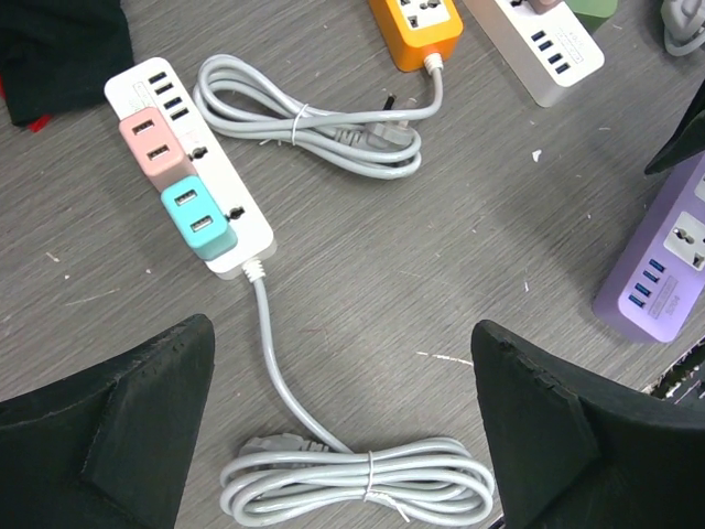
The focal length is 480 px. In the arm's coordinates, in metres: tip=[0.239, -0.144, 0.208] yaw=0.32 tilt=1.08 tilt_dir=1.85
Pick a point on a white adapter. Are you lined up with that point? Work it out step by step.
White adapter: pixel (145, 85)
Where the gripper would land if it went straight down: (324, 347)
Error right in the image ≈ -0.126 m
Error up in the image ≈ 0.175 m
Image right, in the arm's axes = (cos(yaw), sin(yaw)) = (cos(0.32), sin(0.32)) = (0.949, 0.315)
Image up, in the arm's axes = (-sin(yaw), cos(yaw)) = (-0.315, 0.949)
Move = error right * image right + error up * image up = -0.126 * (0.949, 0.315) + 0.175 * (-0.315, 0.949) = (-0.175, 0.126) m
Goal = tip + move = (0.239, -0.144) + (-0.175, 0.126) = (0.064, -0.018) m
Distance to move = sqrt((-0.175)^2 + 0.126^2) = 0.216 m
Lined up (within 0.02 m)? 0.216 >= 0.02, so no
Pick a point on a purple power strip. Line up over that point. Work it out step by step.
Purple power strip: pixel (674, 248)
Where the gripper would land if it went straight down: (324, 347)
Error right in the image ≈ 0.250 m
Error up in the image ≈ 0.070 m
Image right, in the arm's axes = (cos(yaw), sin(yaw)) = (cos(0.32), sin(0.32)) = (0.949, 0.315)
Image up, in the arm's axes = (-sin(yaw), cos(yaw)) = (-0.315, 0.949)
Move = error right * image right + error up * image up = 0.250 * (0.949, 0.315) + 0.070 * (-0.315, 0.949) = (0.215, 0.145) m
Goal = tip + move = (0.239, -0.144) + (0.215, 0.145) = (0.454, 0.001) m
Distance to move = sqrt(0.215^2 + 0.145^2) = 0.259 m
Lined up before moving (within 0.02 m)? 0.259 >= 0.02, so no
